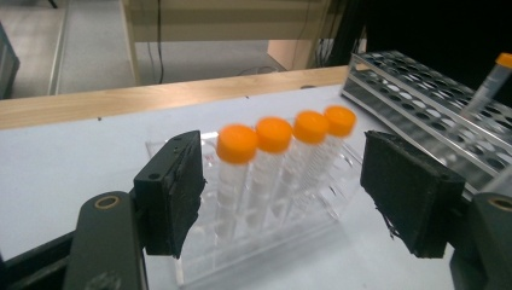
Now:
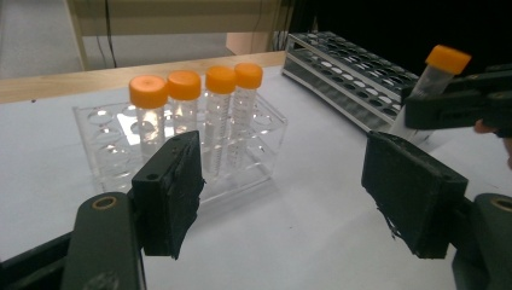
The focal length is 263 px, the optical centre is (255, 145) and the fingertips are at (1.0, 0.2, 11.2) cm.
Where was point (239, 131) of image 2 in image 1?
[317, 176]
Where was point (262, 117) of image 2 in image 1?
[338, 159]
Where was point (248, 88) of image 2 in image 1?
[336, 136]
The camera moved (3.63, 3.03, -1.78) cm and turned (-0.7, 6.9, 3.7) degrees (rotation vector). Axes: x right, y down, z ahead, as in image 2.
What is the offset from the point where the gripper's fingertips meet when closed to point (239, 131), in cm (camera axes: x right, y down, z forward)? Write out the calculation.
In image 1: (317, 176)
Lens distortion: small
Corrected for the turn = (317, 176) rotated by (0.7, -6.9, -3.7) degrees = (286, 169)
Parallax in x = 286 - 239 = 47 px
Pixels from centre = 286 - 255 = 31 px
Depth = (focal length * move right - pixels from centre * move ahead) / parallax = (263 * 3.63 - 31 * (-1.78)) / 47 = (954.69 - (-55.18)) / 47 = 1009.87 / 47 = 21.5 cm
Right of the camera = (x - centre x) * depth / focal length = (239 - 255) * 21.5 / 263 = -1.3 cm
Down from the camera = (y - centre y) * depth / focal length = (131 - 145) * 21.5 / 263 = -1.1 cm
From the fingertips = (right, down, depth) - fingertips = (-1.3, -1.1, 21.5) - (1.0, 0.2, 11.2) = (-2.3, -1.3, 10.3) cm
Is that point where the fingertips would close? no
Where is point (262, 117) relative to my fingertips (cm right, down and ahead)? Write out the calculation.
In image 1: (338, 159)
Lens distortion: small
Corrected for the turn = (338, 159) rotated by (0.7, -6.9, -3.7) degrees = (305, 151)
Parallax in x = 305 - 262 = 43 px
Pixels from centre = 305 - 255 = 50 px
Depth = (focal length * move right - pixels from centre * move ahead) / parallax = (263 * 3.63 - 50 * (-1.78)) / 43 = (954.69 - (-89)) / 43 = 1043.69 / 43 = 24.3 cm
Right of the camera = (x - centre x) * depth / focal length = (262 - 255) * 24.3 / 263 = 0.6 cm
Down from the camera = (y - centre y) * depth / focal length = (117 - 145) * 24.3 / 263 = -2.6 cm
From the fingertips = (right, down, depth) - fingertips = (0.6, -2.6, 24.3) - (1.0, 0.2, 11.2) = (-0.4, -2.8, 13.1) cm
Is that point where the fingertips would close? no
